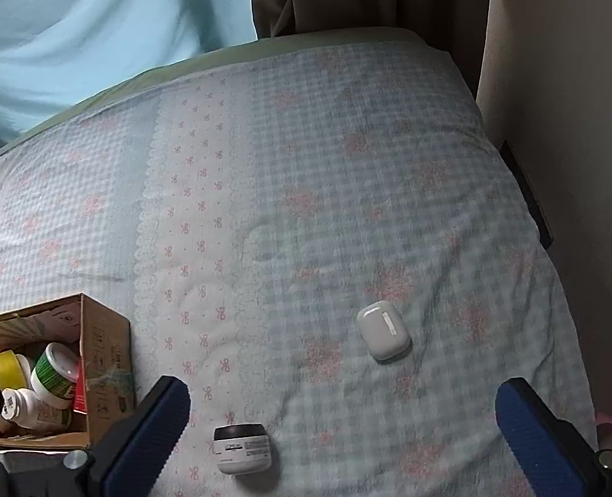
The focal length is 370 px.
What distance is the point at (607, 113) from the camera at? Give it in cm.
~34.7 cm
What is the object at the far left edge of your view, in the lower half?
It is an open cardboard box with several bottles inside.
Which of the bedspread near (340, 205) and the jar near (242, 449) is at the front, depth-wise?
the jar
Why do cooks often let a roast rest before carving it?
Resting lets the meat hold on to more of its juices when it is cut.
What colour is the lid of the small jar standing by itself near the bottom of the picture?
Black
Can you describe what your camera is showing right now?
I see a bed with a checked, floral cover, with a box of bottles, a small jar and a glossy white case on it, and my gripper's fingers at the bottom.
